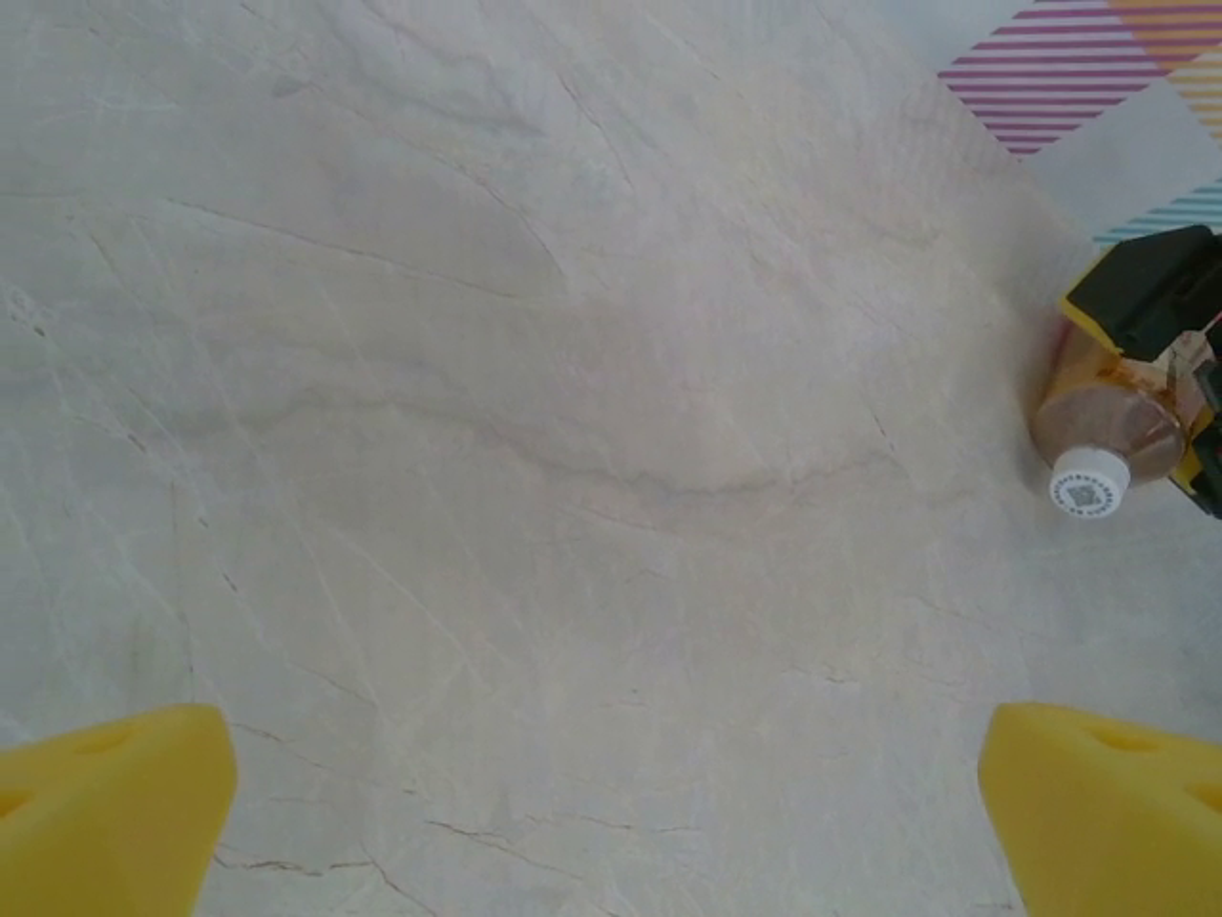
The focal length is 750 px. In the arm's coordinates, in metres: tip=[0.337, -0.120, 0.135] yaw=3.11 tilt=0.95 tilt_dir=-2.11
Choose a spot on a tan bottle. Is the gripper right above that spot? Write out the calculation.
Tan bottle: pixel (1104, 425)
Spot straight below the gripper: (339, 735)
Error right in the image ≈ 0.332 m
Error up in the image ≈ 0.138 m
Image right, in the arm's axes = (cos(yaw), sin(yaw)) = (cos(3.11), sin(3.11)) = (-1.000, 0.032)
Image up, in the arm's axes = (-sin(yaw), cos(yaw)) = (-0.032, -1.000)
Move = error right × image right + error up × image up = 0.332 × (-1.000, 0.032) + 0.138 × (-0.032, -1.000) = (-0.336, -0.127) m
Target = tip + move = (0.337, -0.120) + (-0.336, -0.127) = (0.001, -0.247) m
Length of the move = √((-0.336)² + (-0.127)²) = 0.359 m
Lined up (within 0.02 m)? 0.359 ≥ 0.02, so no
